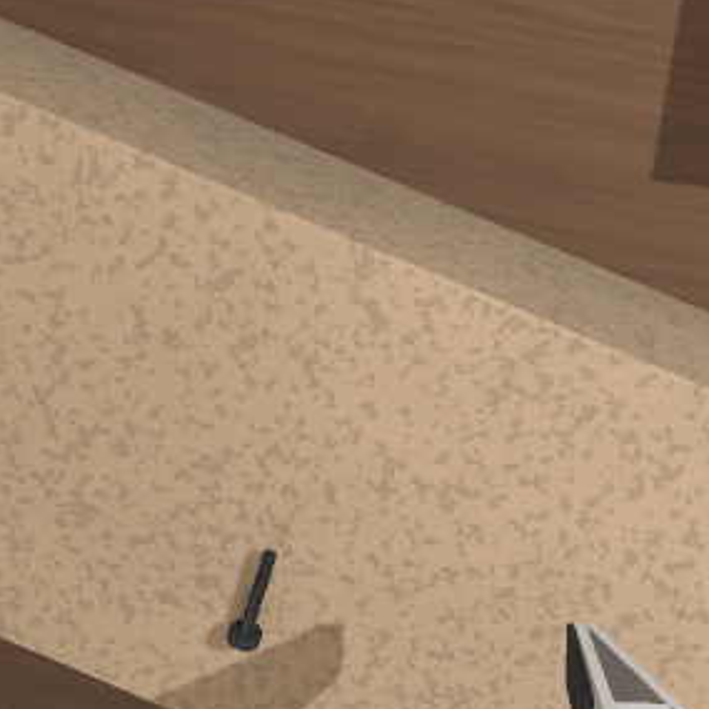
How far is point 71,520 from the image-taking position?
8.68 inches

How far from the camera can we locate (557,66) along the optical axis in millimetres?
244

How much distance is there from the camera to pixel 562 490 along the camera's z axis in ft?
0.65

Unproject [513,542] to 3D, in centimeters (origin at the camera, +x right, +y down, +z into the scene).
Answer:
(3.2, 3.8, 20.3)

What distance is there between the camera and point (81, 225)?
0.20 m

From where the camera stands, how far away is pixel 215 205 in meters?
0.19

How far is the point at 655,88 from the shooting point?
0.24 m

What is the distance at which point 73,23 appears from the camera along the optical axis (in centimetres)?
26.4

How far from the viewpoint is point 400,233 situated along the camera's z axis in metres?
0.21

